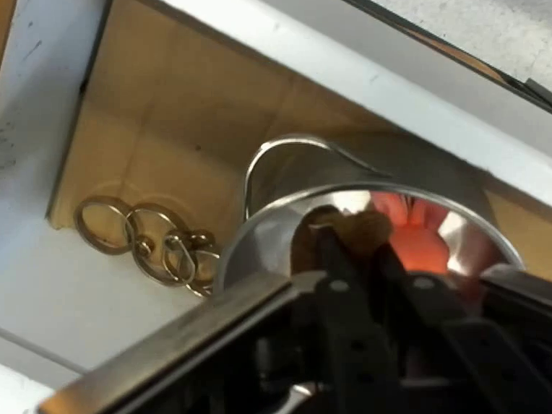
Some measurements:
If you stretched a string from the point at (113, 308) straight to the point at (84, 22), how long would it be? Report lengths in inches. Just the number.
4.9
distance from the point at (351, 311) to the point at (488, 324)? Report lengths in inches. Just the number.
1.0
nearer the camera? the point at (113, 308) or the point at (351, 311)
point at (351, 311)
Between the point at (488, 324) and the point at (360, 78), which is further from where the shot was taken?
point at (360, 78)
